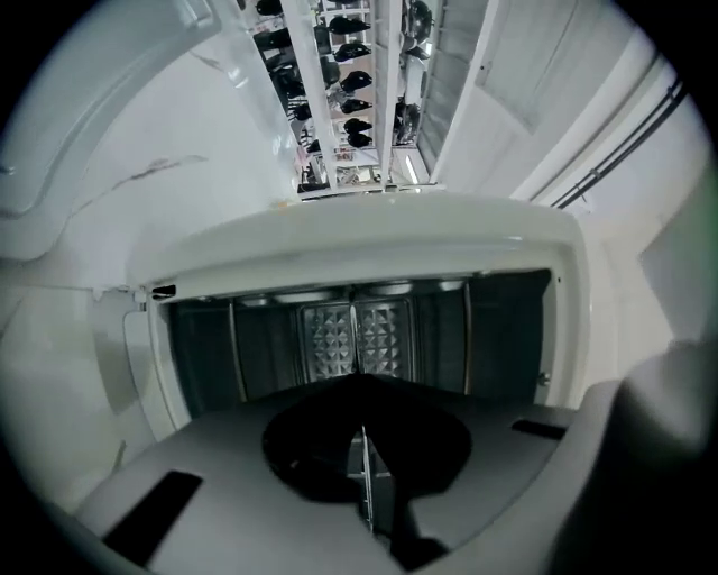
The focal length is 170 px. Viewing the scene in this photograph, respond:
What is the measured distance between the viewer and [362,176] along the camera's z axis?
1559mm

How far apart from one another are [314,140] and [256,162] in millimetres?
1870

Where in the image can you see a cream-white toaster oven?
(370, 237)

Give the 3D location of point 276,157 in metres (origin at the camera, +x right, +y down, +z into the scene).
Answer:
(-0.170, -0.284, 0.284)

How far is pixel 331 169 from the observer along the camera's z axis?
1.141 meters

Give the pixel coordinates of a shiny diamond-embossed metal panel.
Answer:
(330, 341)

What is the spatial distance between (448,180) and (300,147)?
8.889 ft

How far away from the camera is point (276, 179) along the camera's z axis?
0.293 meters

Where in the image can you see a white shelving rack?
(316,99)

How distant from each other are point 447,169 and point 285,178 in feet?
11.628

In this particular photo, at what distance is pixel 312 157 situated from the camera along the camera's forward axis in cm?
156.3

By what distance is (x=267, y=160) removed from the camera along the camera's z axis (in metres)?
0.250

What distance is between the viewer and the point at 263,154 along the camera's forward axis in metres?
0.231

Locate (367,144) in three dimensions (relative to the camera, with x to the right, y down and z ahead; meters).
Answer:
(0.108, -1.500, 1.403)

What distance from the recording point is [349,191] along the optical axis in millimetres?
1387

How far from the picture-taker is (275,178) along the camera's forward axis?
0.286 meters
